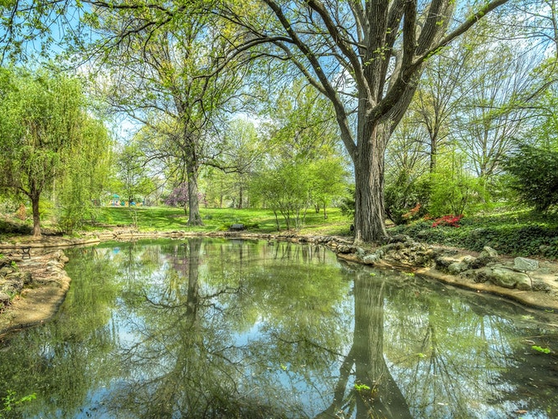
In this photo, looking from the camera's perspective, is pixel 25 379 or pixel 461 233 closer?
pixel 25 379

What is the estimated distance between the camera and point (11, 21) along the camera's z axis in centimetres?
372

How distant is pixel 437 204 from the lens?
1256 centimetres

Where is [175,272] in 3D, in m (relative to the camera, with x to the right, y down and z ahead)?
(-3.07, 1.86, 8.44)

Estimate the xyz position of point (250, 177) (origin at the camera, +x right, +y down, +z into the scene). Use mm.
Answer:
(-2036, -2264, 20486)

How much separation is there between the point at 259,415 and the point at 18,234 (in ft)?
51.7

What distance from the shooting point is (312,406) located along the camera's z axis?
8.84ft

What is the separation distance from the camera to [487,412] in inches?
103

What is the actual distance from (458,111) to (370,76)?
9.62 metres

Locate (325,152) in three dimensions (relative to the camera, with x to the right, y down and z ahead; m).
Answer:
(3.79, -4.76, 24.78)

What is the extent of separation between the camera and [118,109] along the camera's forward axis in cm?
1799

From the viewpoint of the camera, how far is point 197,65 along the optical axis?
678 centimetres

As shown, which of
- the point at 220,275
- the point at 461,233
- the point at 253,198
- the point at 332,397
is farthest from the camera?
the point at 253,198

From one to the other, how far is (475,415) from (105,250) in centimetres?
1413

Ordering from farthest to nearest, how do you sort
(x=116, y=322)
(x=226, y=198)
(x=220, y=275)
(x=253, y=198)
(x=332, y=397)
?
(x=226, y=198), (x=253, y=198), (x=220, y=275), (x=116, y=322), (x=332, y=397)

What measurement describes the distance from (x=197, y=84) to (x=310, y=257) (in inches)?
292

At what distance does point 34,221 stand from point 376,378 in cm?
1558

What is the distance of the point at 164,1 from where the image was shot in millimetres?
5065

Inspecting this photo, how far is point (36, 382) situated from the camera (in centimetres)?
287

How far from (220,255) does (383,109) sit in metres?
7.72

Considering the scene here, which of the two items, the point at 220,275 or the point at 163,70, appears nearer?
the point at 163,70

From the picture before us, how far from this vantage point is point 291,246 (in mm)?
15087

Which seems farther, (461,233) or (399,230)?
(399,230)
